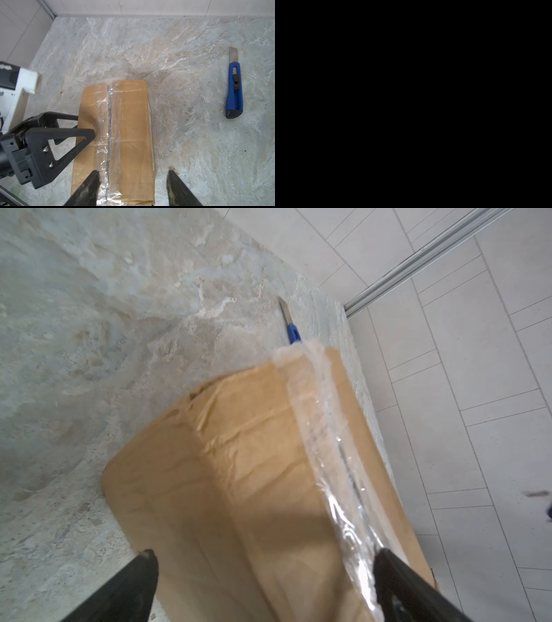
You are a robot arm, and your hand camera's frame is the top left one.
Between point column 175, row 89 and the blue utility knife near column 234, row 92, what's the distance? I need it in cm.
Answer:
14.7 cm
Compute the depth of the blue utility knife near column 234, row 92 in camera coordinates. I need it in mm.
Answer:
324 mm
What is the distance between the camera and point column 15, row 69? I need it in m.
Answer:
0.146 m
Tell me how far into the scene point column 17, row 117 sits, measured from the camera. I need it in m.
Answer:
0.152 m
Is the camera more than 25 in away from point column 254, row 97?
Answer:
nope
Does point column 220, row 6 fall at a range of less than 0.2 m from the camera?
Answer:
nope
